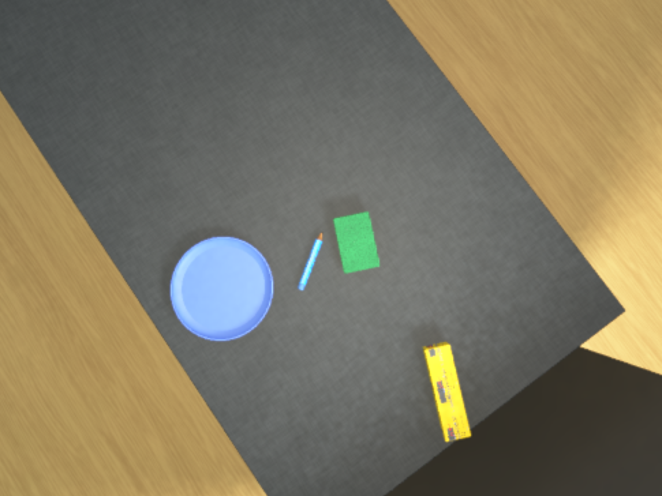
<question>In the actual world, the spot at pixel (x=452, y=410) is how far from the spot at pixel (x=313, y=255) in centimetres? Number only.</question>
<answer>33.2</answer>
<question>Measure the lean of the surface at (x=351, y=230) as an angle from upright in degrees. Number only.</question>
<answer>90</answer>
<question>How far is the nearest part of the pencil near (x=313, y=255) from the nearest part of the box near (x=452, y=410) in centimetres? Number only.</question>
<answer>21.9</answer>
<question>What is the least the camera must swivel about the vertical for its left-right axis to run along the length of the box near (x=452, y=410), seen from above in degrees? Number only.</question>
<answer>78</answer>
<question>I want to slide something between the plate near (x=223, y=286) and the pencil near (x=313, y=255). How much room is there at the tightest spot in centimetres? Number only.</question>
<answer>4.0</answer>
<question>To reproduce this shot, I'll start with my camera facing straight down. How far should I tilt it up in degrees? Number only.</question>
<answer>3</answer>
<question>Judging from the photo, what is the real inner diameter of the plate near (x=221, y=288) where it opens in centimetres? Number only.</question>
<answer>16.5</answer>
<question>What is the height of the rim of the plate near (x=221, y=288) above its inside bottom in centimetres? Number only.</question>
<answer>1.1</answer>
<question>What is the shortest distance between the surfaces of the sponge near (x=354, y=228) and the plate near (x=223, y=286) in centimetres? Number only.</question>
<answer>11.8</answer>
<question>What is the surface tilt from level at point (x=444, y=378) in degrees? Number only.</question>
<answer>0</answer>
